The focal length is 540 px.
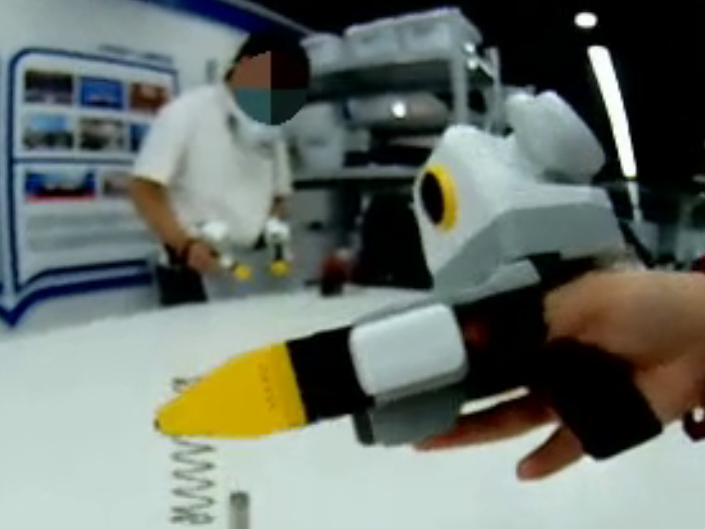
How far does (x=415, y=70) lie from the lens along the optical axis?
2572 millimetres

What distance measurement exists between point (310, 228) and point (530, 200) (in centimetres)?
286.3

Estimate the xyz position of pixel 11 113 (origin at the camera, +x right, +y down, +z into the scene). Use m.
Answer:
(-1.393, -0.746, 1.960)

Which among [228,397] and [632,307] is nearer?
[228,397]

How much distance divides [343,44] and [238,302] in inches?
71.02

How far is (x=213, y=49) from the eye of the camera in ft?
9.936

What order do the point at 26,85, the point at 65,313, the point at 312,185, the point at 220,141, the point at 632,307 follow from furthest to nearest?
the point at 312,185
the point at 65,313
the point at 26,85
the point at 220,141
the point at 632,307

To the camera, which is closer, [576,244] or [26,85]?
[576,244]

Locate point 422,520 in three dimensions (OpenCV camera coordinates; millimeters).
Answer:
(53, 170, 339)

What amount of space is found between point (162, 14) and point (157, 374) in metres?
2.637

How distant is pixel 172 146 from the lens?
1.396 m

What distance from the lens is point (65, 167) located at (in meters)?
2.216

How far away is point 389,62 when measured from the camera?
8.153 ft

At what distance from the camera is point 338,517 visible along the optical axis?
1.102 feet

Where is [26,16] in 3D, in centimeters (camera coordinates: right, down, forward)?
(-135.5, -124.5, 198.4)

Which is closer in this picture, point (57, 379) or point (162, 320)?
point (57, 379)

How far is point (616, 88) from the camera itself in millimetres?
4575

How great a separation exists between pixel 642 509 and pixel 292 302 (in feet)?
3.922

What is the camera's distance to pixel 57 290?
2.197 meters

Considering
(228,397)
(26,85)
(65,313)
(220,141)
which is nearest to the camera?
(228,397)

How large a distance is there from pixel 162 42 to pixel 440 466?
286.6cm

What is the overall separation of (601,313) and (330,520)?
0.239 meters

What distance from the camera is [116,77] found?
2445mm
